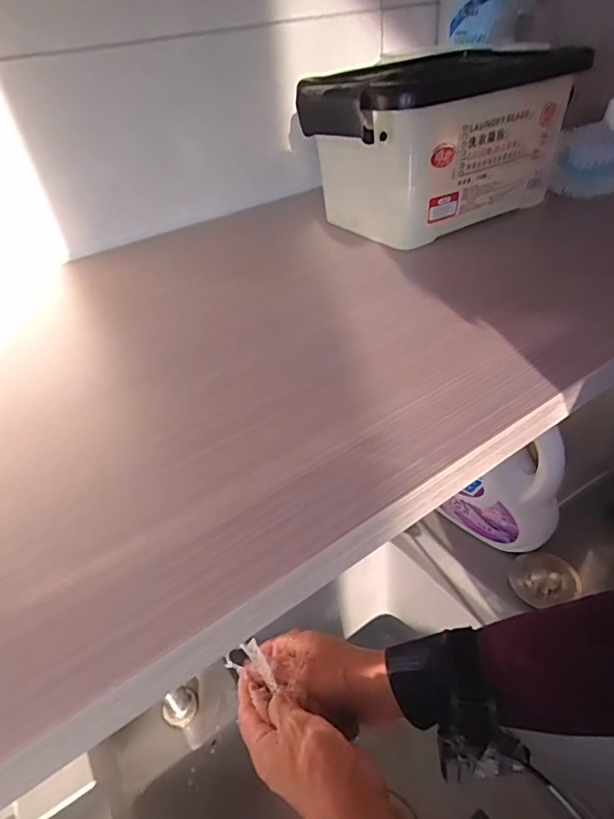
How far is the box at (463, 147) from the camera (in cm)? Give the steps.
Opposite edges: (300, 128), (594, 58)
Physical size ≈ 21.7 cm
Size in pixels = √((594 − 300)² + (128 − 58)²) = 302 px
Focal length ≈ 500 px
Depth = focal length × physical size / size in pixels = 500 × 21.7 / 302 = 35.9 cm
